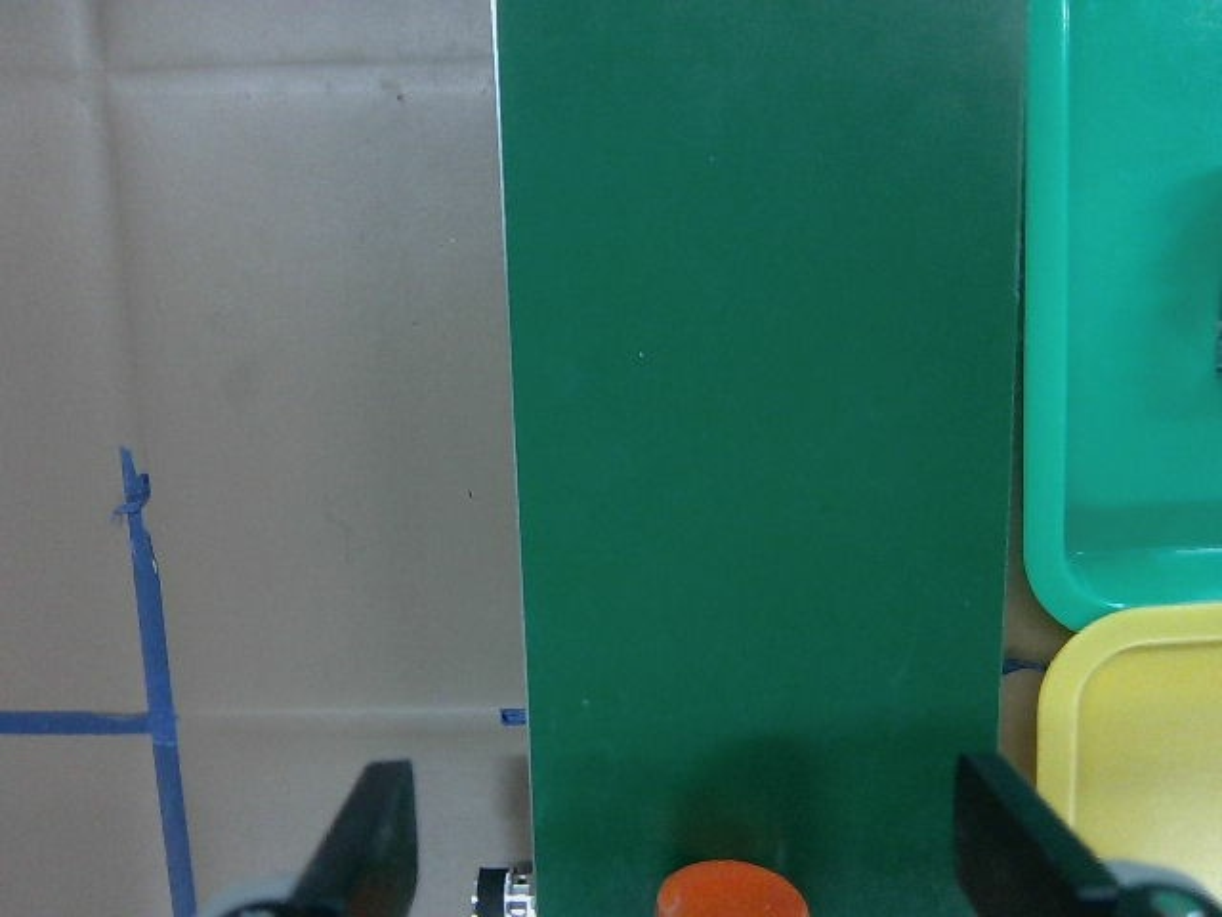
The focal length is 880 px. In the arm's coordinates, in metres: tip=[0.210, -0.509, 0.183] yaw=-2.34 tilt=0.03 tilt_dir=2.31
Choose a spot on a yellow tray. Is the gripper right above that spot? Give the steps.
Yellow tray: pixel (1131, 698)
Spot straight below the gripper: (656, 606)
Gap right in the picture ≈ 0.189 m
Gap up in the picture ≈ -0.060 m
Picture right, in the arm's axes = (cos(yaw), sin(yaw)) = (cos(-2.34), sin(-2.34)) = (-0.696, -0.718)
Picture up, in the arm's axes = (-sin(yaw), cos(yaw)) = (0.718, -0.696)
Move = gap right · picture right + gap up · picture up = 0.189 · (-0.696, -0.718) + (-0.060) · (0.718, -0.696) = (-0.175, -0.094) m
Goal = tip + move = (0.210, -0.509) + (-0.175, -0.094) = (0.035, -0.603) m
Distance to move = √((-0.175)² + (-0.094)²) = 0.199 m
Lined up (within 0.02 m)? 0.199 ≥ 0.02, so no
